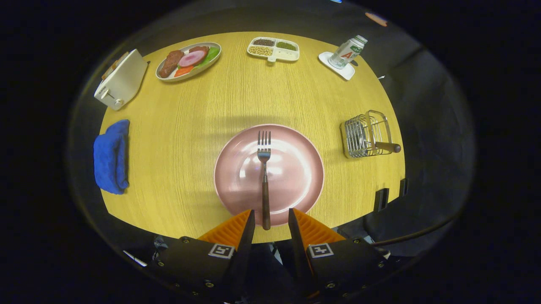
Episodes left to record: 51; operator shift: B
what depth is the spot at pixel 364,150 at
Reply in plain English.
Around 24.5 cm.
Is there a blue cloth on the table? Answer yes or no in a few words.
Yes, there is.
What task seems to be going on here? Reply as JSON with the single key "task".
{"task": "setting or clearing a dining table"}
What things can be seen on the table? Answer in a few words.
Plates, fork, food, divided tray, bottle, wire basket, blue cloth, white box-like object
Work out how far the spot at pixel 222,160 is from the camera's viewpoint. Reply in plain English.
It's 23.0 cm away.
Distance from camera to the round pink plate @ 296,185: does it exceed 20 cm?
yes
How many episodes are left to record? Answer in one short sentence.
There are 51 episodes left to record.
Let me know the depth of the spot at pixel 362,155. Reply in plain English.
Estimated at 26.0 cm.
